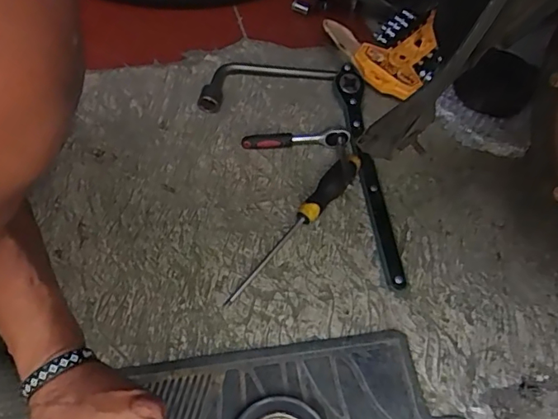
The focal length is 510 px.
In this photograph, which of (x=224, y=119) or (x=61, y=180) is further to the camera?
(x=224, y=119)

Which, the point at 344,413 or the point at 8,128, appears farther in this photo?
the point at 344,413

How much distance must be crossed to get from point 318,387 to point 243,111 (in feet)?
1.267

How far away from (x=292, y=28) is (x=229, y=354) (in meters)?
0.551

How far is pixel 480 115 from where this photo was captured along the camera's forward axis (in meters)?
0.740

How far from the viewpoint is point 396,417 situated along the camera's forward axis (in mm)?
528

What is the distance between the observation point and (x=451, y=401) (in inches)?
21.40

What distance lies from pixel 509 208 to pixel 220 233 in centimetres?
38.1

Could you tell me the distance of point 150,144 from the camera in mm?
679

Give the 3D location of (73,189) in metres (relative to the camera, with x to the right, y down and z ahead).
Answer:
(-0.253, -0.025, 0.631)

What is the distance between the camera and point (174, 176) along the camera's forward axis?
66.2 cm

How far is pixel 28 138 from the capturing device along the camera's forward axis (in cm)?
19.3

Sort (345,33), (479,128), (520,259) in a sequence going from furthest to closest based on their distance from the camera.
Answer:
(345,33)
(479,128)
(520,259)

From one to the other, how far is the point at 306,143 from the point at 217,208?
152mm

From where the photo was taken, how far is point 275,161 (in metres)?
0.688

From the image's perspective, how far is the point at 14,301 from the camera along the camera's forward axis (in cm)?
36.4

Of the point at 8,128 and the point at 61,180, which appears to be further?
the point at 61,180

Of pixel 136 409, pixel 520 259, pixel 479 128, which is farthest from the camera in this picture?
pixel 479 128

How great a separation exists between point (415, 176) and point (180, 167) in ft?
1.025

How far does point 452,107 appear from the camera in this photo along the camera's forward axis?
707 mm

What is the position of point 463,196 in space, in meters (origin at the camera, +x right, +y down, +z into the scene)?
(0.245, -0.017, 0.684)

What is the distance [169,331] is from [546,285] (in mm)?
444

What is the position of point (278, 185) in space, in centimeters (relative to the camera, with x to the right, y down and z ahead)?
(-0.1, -3.2, 67.1)
